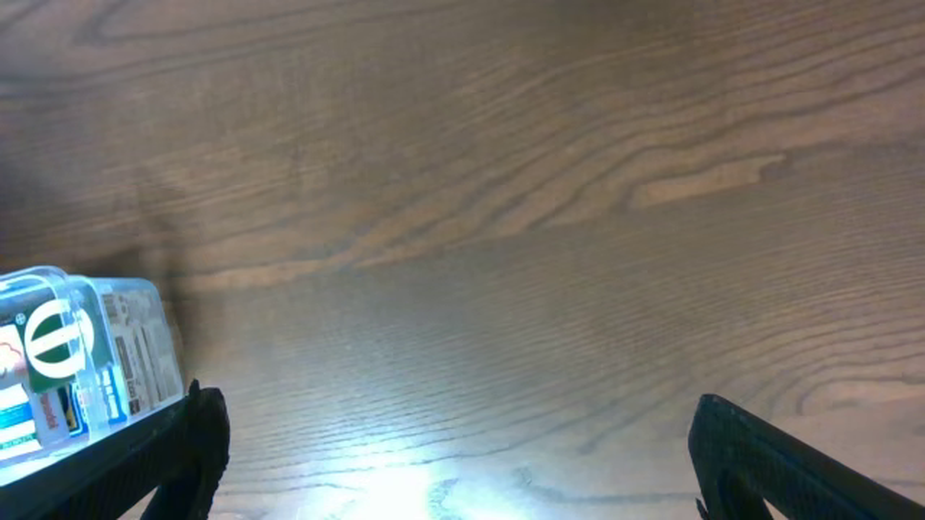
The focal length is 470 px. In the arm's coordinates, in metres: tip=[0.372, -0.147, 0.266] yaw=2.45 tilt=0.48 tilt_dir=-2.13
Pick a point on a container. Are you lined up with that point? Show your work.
Container: pixel (88, 356)
Going straight down, the gripper lands at: (484, 317)
Gap right in the picture ≈ -0.256 m
Gap up in the picture ≈ -0.021 m
Picture right, in the arm's axes = (cos(yaw), sin(yaw)) = (cos(2.45), sin(2.45)) = (-0.770, 0.638)
Picture up, in the arm's axes = (-sin(yaw), cos(yaw)) = (-0.638, -0.770)
Move = gap right × picture right + gap up × picture up = -0.256 × (-0.770, 0.638) + (-0.021) × (-0.638, -0.770) = (0.211, -0.147) m
New position = tip + move = (0.372, -0.147) + (0.211, -0.147) = (0.583, -0.294) m
Distance to move = √(0.211² + (-0.147)²) = 0.257 m
Lined up (within 0.02 m)? 0.257 ≥ 0.02, so no
